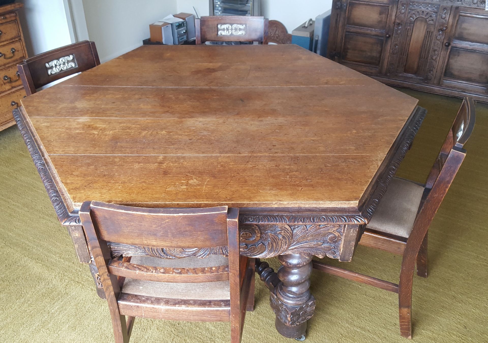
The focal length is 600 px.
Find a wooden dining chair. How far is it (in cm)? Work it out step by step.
Pixel: (412, 217)
Edges: (379, 287), (471, 100)
Span in pixels = sqrt((471 - 379)^2 + (287 - 100)^2) = 208 px
Physical span ≈ 73.1 cm
Distance = focal length * physical span / span in pixels = 600 * 73.1 / 208 = 210.9 cm
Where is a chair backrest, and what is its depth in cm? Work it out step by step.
Pixel: (160, 238)
Edges: (85, 232), (238, 243)
Span in pixels = sqrt((238 - 85)^2 + (243 - 232)^2) = 153 px
Physical span ≈ 39.6 cm
Distance = focal length * physical span / span in pixels = 600 * 39.6 / 153 = 155.3 cm
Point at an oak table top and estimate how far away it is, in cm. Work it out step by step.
Pixel: (217, 129)
Edges: (32, 126), (404, 123)
Span in pixels = sqrt((404 - 32)^2 + (126 - 123)^2) = 372 px
Physical span ≈ 130.8 cm
Distance = focal length * physical span / span in pixels = 600 * 130.8 / 372 = 211.0 cm
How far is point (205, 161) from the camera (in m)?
1.911
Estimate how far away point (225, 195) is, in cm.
175.7
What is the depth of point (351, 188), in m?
1.792
